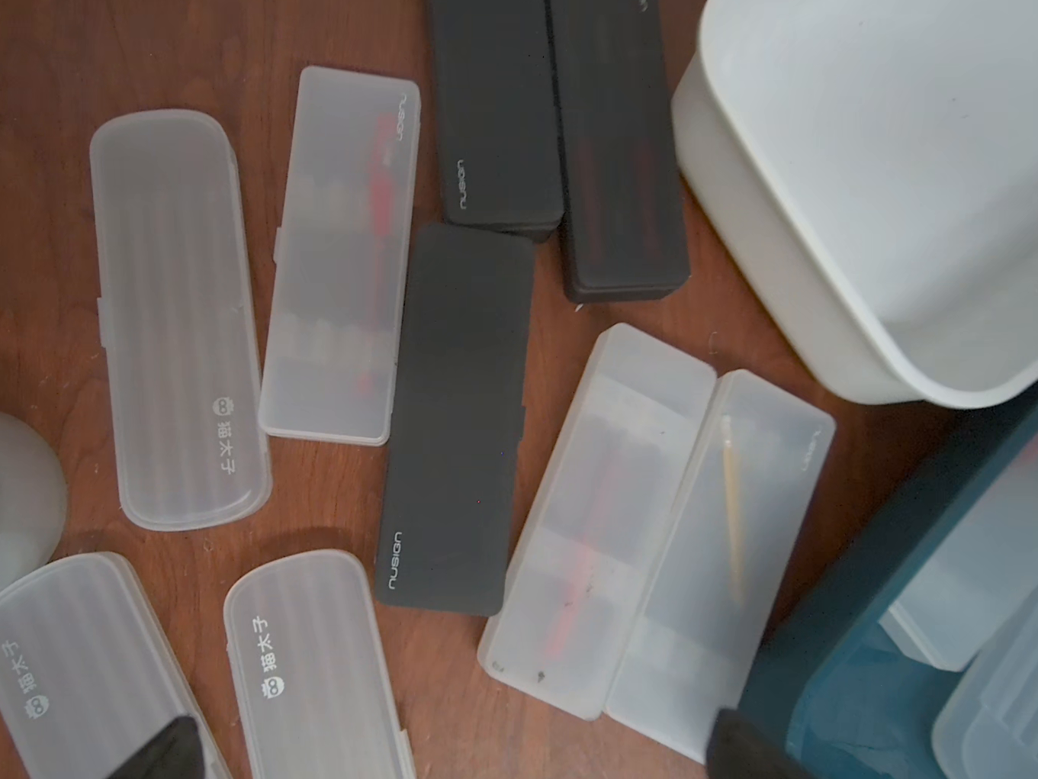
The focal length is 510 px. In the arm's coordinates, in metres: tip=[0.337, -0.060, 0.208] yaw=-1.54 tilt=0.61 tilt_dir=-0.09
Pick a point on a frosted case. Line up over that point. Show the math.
Frosted case: pixel (178, 339)
Going straight down, the gripper lands at: (432, 583)
Gap right in the image ≈ -0.137 m
Gap up in the image ≈ 0.121 m
Image right, in the arm's axes = (cos(yaw), sin(yaw)) = (cos(-1.54), sin(-1.54)) = (0.031, -1.000)
Image up, in the arm's axes = (-sin(yaw), cos(yaw)) = (1.000, 0.031)
Move = gap right · image right + gap up · image up = -0.137 · (0.031, -1.000) + 0.121 · (1.000, 0.031) = (0.117, 0.141) m
New position = tip + move = (0.337, -0.060) + (0.117, 0.141) = (0.454, 0.081) m
Length of the move = √(0.117² + 0.141²) = 0.183 m
Lined up already (within 0.02 m)? 0.183 ≥ 0.02, so no
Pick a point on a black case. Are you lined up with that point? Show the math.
Black case: pixel (468, 288)
Going straight down, the gripper lands at: (432, 583)
Gap right in the image ≈ 0.020 m
Gap up in the image ≈ 0.150 m
Image right, in the arm's axes = (cos(yaw), sin(yaw)) = (cos(-1.54), sin(-1.54)) = (0.031, -1.000)
Image up, in the arm's axes = (-sin(yaw), cos(yaw)) = (1.000, 0.031)
Move = gap right · image right + gap up · image up = 0.020 · (0.031, -1.000) + 0.150 · (1.000, 0.031) = (0.151, -0.015) m
New position = tip + move = (0.337, -0.060) + (0.151, -0.015) = (0.488, -0.075) m
Length of the move = √(0.151² + (-0.015)²) = 0.152 m
Lined up (within 0.02 m)? 0.152 ≥ 0.02, so no
